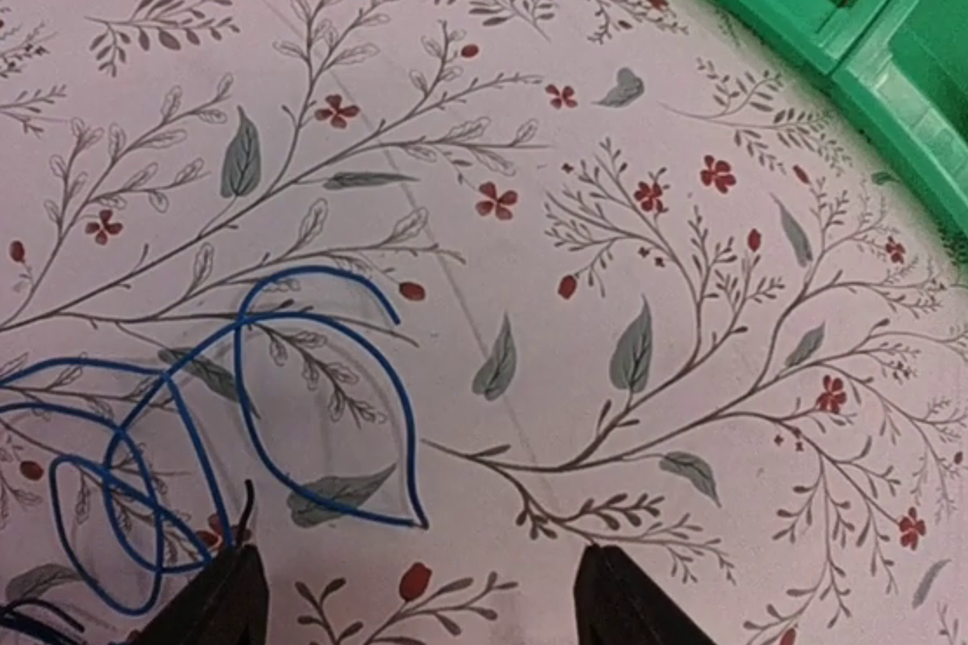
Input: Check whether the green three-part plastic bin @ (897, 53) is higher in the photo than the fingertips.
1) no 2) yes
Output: 2) yes
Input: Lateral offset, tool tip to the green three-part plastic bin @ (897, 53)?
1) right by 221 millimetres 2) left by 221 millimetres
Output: 1) right by 221 millimetres
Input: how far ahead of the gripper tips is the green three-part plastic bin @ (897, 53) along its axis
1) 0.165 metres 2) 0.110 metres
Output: 1) 0.165 metres
